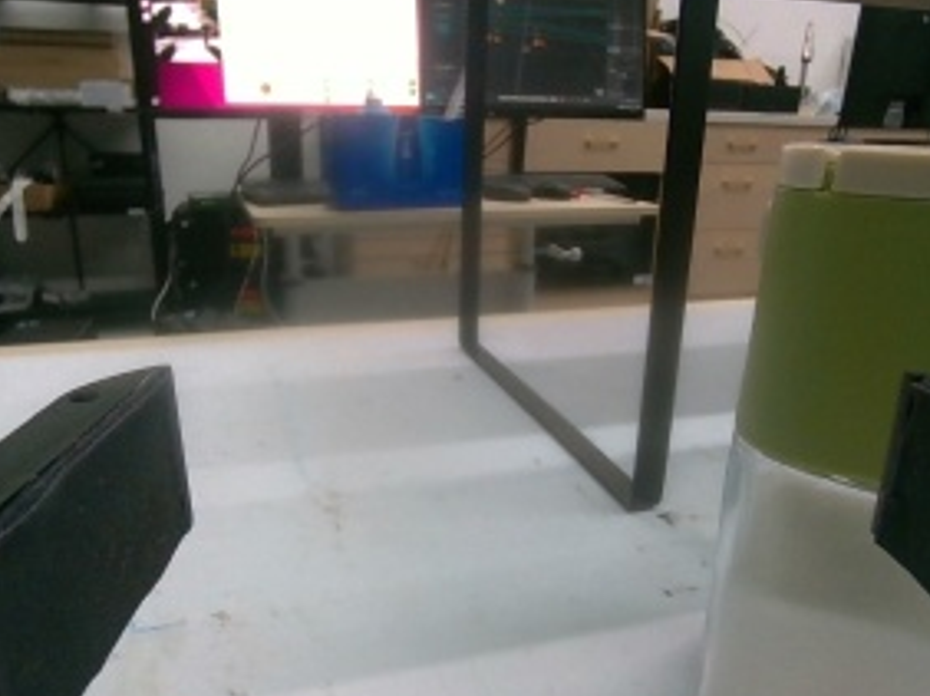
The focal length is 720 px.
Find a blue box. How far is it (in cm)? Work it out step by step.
Position in the image: (394, 153)
Edge pixels: (392, 117), (392, 206)
Size in pixels = 206 − 117 = 89 px
Actual size ≈ 15.3 cm
Distance = focal length × actual size ÷ size in pixels = 720 × 15.3 ÷ 89 = 123.8 cm
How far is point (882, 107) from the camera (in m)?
1.765
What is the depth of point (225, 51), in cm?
149.1
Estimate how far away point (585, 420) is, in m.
0.326
